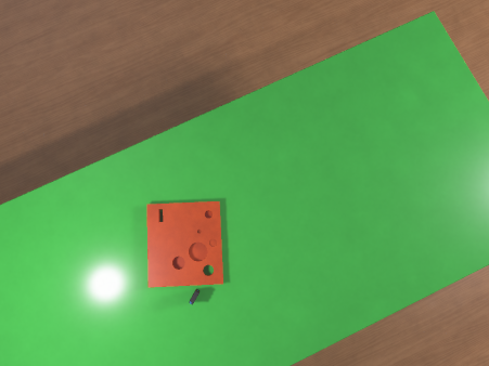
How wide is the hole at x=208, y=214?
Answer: roughly 2.1cm
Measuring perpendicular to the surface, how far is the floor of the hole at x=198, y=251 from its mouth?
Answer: roughly 1.5cm
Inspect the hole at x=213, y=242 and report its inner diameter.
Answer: roughly 2.0cm
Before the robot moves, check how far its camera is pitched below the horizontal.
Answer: roughly 81°
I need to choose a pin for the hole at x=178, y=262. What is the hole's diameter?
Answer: roughly 3.2cm
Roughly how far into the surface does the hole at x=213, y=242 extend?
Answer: roughly 0.4cm
